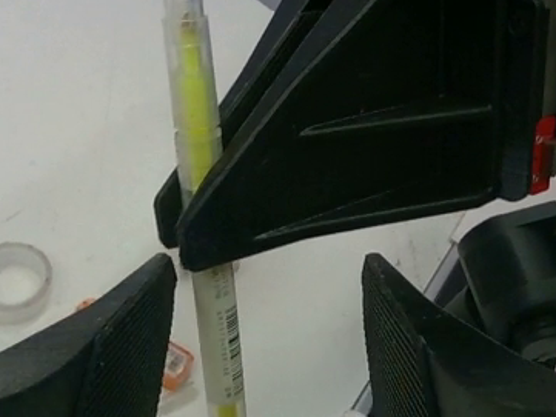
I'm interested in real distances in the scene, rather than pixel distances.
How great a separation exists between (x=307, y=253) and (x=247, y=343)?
10.1cm

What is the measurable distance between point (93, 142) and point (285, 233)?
1.304ft

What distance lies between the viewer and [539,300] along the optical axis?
349 millimetres

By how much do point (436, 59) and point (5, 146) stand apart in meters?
0.411

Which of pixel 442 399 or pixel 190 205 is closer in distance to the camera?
pixel 442 399

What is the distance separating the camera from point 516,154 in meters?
0.144

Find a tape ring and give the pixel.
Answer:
[8, 282]

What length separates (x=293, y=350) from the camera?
44.1 cm

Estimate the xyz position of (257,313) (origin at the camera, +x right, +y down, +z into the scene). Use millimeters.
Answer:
(-15, 78, 450)

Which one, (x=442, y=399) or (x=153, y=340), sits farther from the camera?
(x=153, y=340)

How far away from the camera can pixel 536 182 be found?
0.147m

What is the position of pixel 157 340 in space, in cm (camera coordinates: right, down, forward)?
(-2.5, 2.7, 12.5)

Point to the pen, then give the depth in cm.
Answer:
[199, 119], 13.0 cm

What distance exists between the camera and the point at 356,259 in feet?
1.679

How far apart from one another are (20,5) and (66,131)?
16.5 centimetres

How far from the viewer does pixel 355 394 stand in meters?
0.433

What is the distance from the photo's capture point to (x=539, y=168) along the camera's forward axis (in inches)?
5.75

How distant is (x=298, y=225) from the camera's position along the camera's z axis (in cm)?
14.0
